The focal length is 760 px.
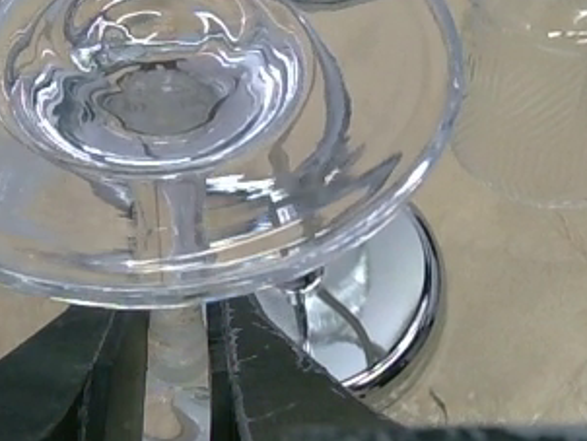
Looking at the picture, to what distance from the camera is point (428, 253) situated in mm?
381

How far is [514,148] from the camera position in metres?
0.258

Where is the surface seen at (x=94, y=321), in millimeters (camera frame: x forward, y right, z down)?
(105, -28, 14)

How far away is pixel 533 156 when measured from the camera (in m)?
0.257

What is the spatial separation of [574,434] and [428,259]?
348 mm

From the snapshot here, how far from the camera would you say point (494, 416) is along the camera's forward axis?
35.4 cm

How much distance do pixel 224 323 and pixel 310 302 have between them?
0.266 metres

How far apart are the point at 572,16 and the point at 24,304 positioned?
316mm

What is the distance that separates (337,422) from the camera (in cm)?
7.4

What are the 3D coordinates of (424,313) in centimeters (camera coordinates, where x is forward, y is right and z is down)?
(36.7, 6.0, 4.3)

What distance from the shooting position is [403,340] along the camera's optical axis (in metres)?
0.360

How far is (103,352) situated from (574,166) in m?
0.203

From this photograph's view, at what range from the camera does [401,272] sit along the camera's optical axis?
377 mm

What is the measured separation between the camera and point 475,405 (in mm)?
358

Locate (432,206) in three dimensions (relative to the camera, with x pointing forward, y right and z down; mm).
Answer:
(421, 74, -8)

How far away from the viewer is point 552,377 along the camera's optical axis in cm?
36.2
